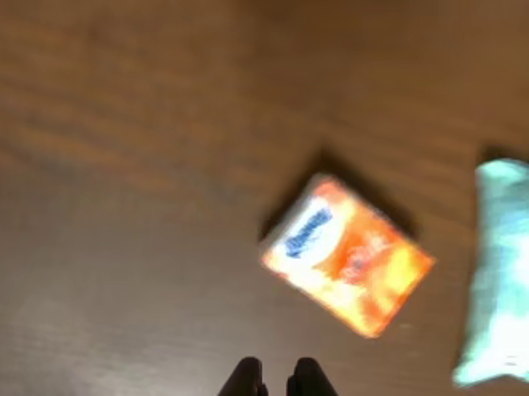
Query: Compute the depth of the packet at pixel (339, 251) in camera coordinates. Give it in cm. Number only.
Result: 25.7
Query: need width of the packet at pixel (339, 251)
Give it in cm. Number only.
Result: 7.3
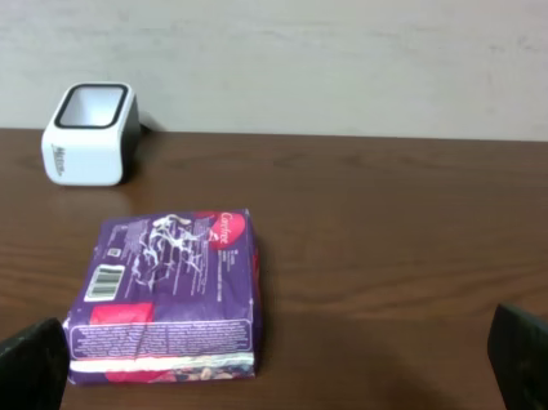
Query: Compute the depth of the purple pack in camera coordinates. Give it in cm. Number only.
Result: 24.3
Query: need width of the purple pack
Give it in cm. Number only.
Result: 11.1
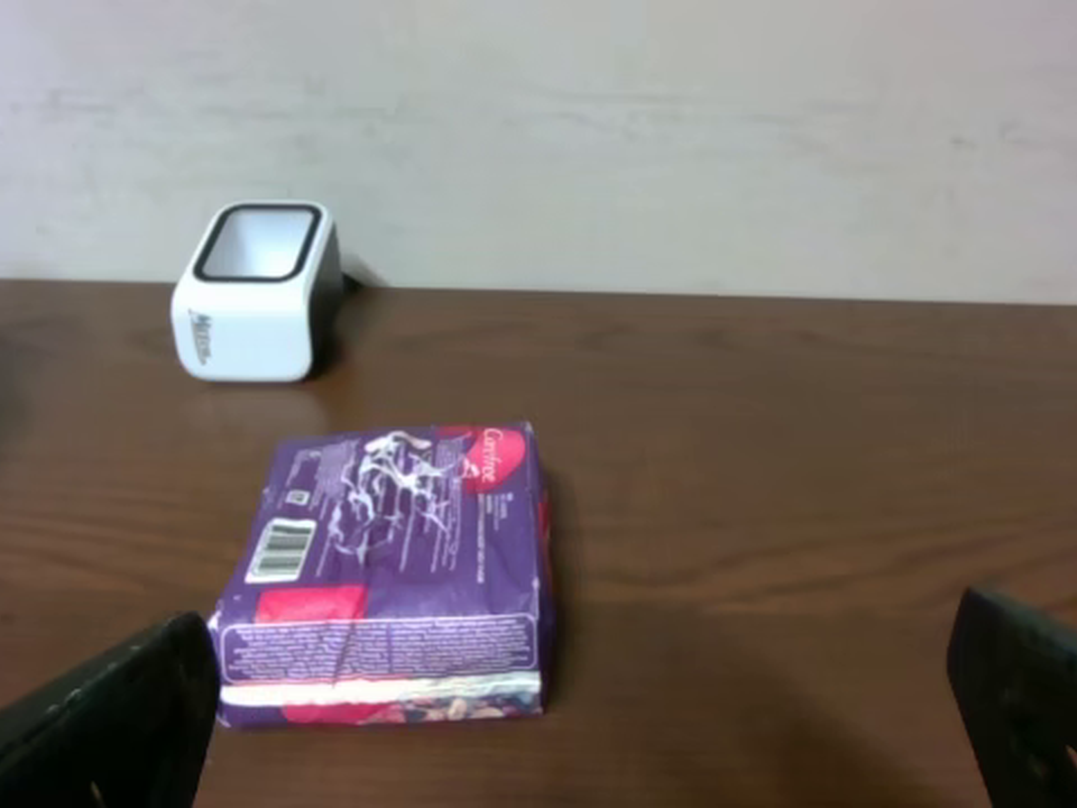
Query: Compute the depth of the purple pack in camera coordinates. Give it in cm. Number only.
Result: 24.3
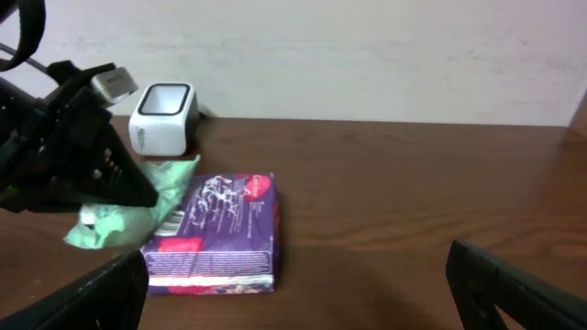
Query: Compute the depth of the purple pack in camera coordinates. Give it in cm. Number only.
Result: 24.3
